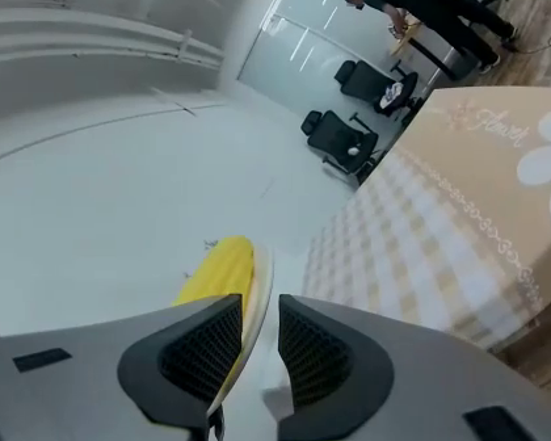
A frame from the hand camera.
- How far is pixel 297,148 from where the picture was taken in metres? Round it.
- 2.1 m.
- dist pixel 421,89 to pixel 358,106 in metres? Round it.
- 0.7 m.
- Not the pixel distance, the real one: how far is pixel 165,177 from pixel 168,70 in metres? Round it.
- 1.9 m.
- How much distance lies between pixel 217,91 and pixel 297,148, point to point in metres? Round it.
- 1.4 m.
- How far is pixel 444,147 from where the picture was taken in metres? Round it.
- 0.4 m.
